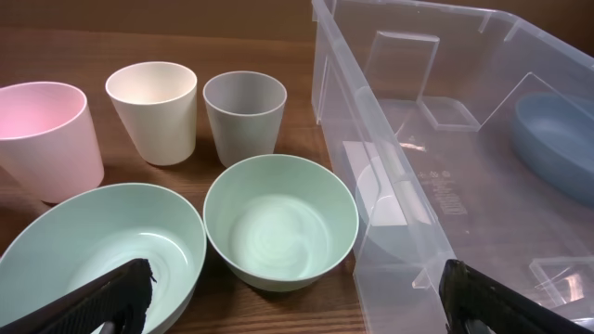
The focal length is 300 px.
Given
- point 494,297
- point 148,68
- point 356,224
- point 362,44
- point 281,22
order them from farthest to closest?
point 281,22 → point 362,44 → point 148,68 → point 356,224 → point 494,297

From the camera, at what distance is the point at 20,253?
0.188m

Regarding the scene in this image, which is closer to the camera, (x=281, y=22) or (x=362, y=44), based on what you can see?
(x=362, y=44)

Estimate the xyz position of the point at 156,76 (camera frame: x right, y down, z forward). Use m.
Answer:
(-0.142, -0.092, 0.301)

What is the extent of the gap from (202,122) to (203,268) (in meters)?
0.193

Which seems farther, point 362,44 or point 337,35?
point 362,44

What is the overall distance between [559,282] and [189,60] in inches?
21.06

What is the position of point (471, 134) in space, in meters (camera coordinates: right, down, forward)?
(0.244, -0.046, 0.419)

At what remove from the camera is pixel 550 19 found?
63.0 centimetres

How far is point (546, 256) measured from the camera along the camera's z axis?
285 millimetres

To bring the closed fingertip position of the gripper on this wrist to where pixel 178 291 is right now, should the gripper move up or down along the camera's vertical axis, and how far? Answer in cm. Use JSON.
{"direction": "down", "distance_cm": 5.8}

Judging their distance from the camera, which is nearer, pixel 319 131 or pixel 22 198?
pixel 22 198

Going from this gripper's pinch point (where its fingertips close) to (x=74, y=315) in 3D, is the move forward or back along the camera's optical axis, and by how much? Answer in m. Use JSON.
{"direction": "back", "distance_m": 0.031}

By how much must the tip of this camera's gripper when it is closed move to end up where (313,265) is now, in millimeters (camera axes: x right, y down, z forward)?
(14, 47, 155)

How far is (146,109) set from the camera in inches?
9.81

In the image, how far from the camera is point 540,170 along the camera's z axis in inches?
14.06

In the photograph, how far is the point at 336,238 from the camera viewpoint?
25.9 centimetres

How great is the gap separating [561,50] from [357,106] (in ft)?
0.974

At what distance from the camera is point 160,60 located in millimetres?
469

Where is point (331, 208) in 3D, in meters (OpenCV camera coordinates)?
(0.030, 0.036, 0.269)

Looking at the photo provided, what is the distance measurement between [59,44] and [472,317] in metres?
0.618

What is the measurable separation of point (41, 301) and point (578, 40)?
1.013 m

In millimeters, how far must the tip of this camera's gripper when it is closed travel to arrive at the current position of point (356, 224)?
144

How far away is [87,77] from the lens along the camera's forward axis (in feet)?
1.353

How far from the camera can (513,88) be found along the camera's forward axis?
0.386m

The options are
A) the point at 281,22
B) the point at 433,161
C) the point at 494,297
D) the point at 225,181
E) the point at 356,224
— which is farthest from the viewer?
the point at 281,22

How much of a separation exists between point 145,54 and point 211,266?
0.393 metres
